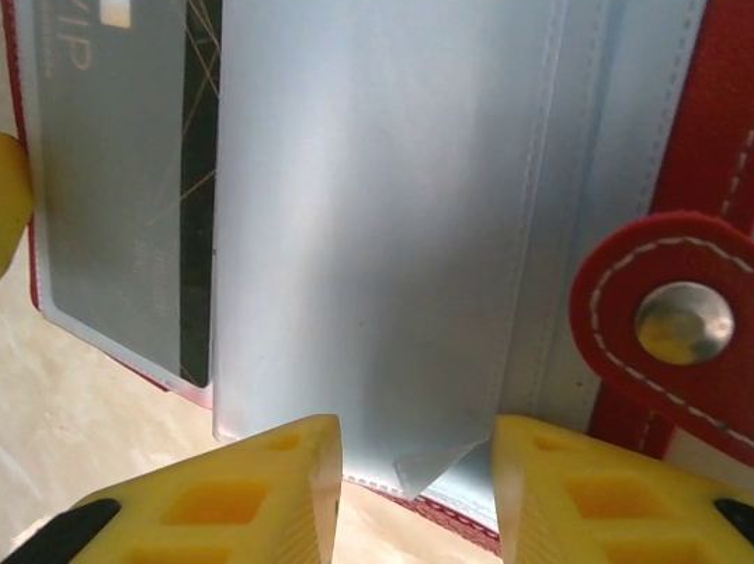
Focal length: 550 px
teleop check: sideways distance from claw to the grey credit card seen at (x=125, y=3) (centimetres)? left by 5.4cm
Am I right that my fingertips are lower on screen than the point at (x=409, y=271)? yes
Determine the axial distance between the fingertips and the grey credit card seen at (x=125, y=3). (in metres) 0.042m
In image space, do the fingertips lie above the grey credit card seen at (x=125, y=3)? no
